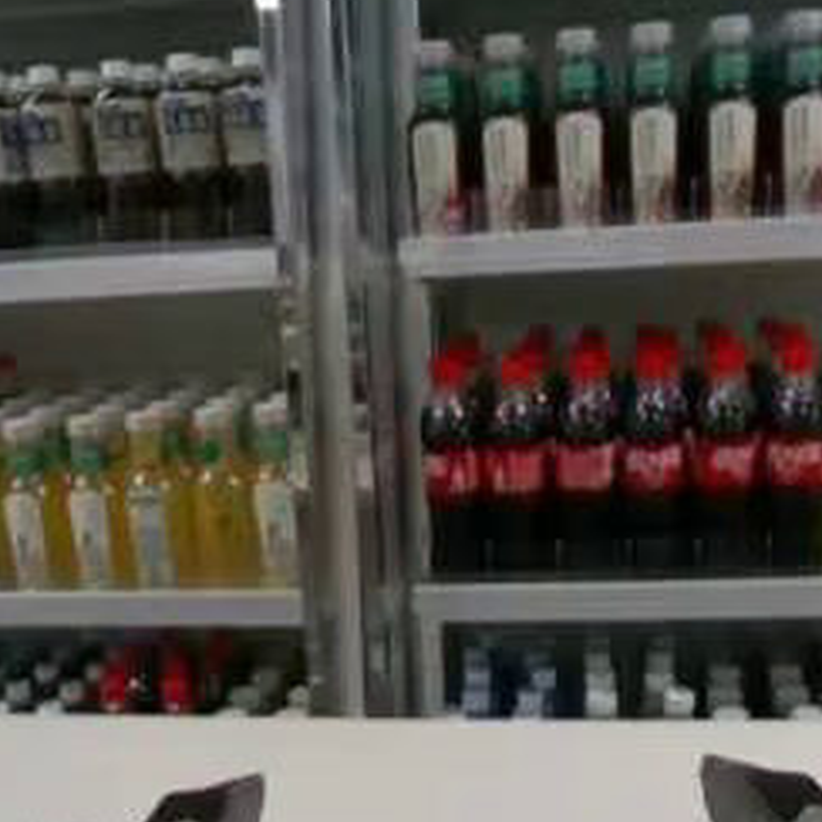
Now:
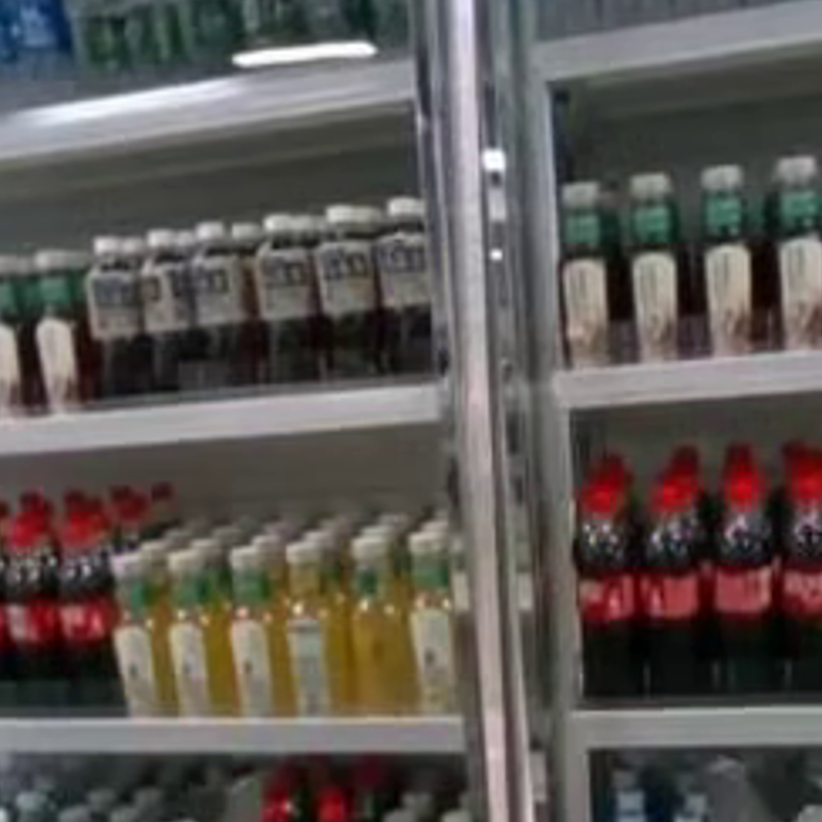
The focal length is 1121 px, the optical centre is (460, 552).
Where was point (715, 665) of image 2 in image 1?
[558, 541]
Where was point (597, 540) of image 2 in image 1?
[444, 415]
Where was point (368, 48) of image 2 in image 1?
out of view
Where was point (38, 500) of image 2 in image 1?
out of view
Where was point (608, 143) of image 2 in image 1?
[471, 5]
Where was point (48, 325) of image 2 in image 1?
out of view
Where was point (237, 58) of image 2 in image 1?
out of view
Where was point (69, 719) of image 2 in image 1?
out of view
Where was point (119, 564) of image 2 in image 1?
out of view
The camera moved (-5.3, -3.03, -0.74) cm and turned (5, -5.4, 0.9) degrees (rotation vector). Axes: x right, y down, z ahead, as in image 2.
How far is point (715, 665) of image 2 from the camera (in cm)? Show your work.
Same point in image 1: (558, 541)
Lens distortion: small
With the camera's turn undone = (558, 541) rotated by (-5, 5.4, -0.9) degrees = (667, 637)
Disparity in x = 667 − 715 = -48 px
Pixels from centre = 667 − 460 = 207 px
Depth = (focal length × move right − pixels from centre × move ahead) / disparity = (1121 × (-5.3) − 207 × (-0.74)) / (-48) = (-5941.3 − (-153.18)) / (-48) = -5788.12 / (-48) = 120.6 cm
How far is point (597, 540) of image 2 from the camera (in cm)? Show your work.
Same point in image 1: (444, 415)
Lens distortion: small
With the camera's turn undone = (444, 415) rotated by (-5, 5.4, -0.9) degrees = (548, 513)
Disparity in x = 548 − 597 = -49 px
Pixels from centre = 548 − 460 = 88 px
Depth = (focal length × move right − pixels from centre × move ahead) / disparity = (1121 × (-5.3) − 88 × (-0.74)) / (-49) = (-5941.3 − (-65.12)) / (-49) = -5876.18 / (-49) = 119.9 cm
